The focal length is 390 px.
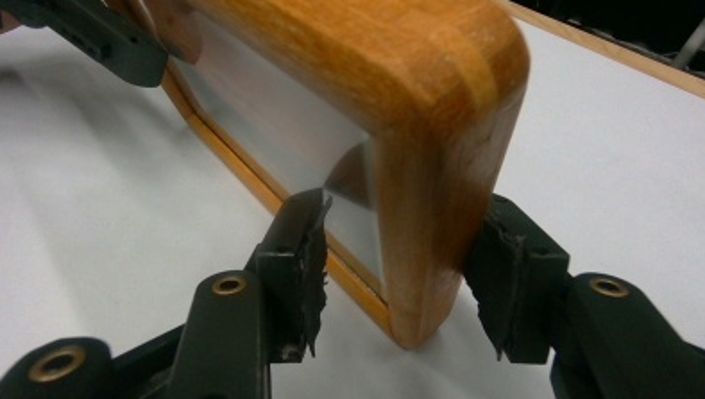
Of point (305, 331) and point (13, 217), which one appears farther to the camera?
point (13, 217)

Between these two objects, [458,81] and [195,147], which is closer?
[458,81]

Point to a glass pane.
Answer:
[272, 131]

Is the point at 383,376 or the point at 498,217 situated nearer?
the point at 498,217

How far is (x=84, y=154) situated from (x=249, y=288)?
0.18 meters

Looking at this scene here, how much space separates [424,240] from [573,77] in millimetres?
291

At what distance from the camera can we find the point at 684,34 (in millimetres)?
1312

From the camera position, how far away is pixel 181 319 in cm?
14.1

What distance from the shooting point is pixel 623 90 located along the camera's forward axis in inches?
11.22

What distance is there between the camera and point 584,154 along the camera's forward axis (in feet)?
0.75

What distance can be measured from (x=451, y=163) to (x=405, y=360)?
0.10m

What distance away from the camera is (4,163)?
0.612 ft

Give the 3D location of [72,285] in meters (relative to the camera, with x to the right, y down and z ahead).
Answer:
(-0.106, 0.033, 0.147)

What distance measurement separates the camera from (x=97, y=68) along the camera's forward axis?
0.25m

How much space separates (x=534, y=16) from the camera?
372 mm

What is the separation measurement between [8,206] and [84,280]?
0.06 meters

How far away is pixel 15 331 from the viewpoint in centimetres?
13.3

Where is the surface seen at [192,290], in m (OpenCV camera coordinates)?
(-0.061, 0.035, 0.149)
